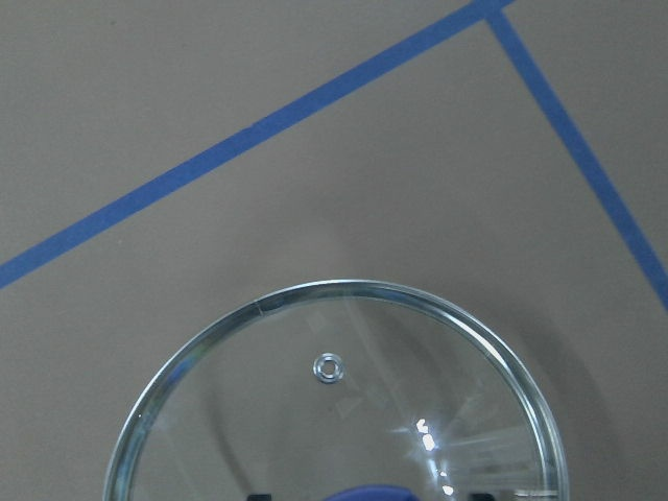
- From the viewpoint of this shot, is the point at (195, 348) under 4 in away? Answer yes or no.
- No
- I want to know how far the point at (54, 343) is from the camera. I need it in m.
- 0.232 m
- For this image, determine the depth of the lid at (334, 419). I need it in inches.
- 8.7 in
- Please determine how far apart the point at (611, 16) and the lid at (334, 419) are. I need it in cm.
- 23.9 cm
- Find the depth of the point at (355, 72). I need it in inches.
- 9.4 in
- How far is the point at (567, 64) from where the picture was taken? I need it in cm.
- 23.9 cm
